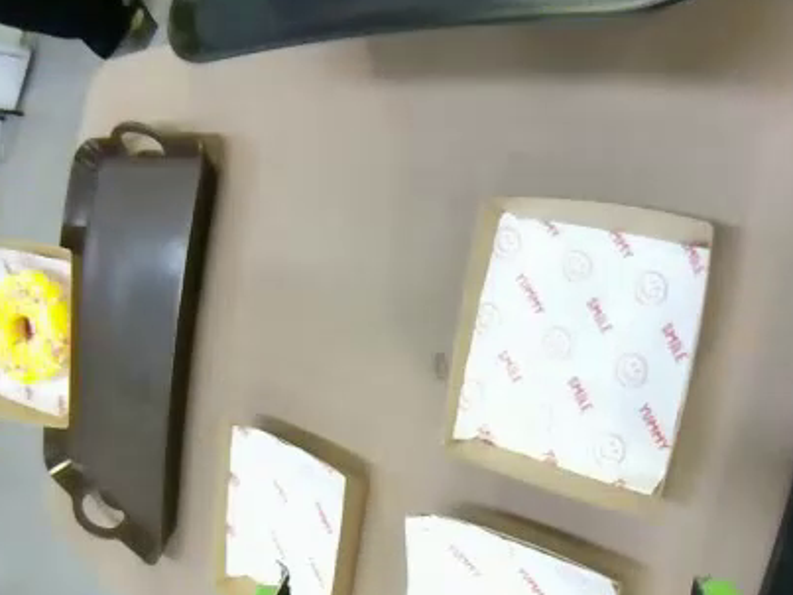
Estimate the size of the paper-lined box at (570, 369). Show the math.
Actual size ≈ 15.9 cm
Endpoints: (549, 487), (601, 203)
Size in the image = √((601 - 549)² + (487 - 203)²) = 289 px
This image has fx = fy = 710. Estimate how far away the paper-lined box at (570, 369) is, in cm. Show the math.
Depth = focal length · actual size / size in the image = 710 · 15.9 / 289 = 39.1 cm
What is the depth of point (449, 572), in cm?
42.2
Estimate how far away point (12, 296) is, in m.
0.485
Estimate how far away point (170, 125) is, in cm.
60.4
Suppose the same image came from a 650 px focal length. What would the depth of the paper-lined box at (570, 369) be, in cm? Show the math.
Depth = focal length · actual size / size in the image = 650 · 15.9 / 289 = 35.8 cm
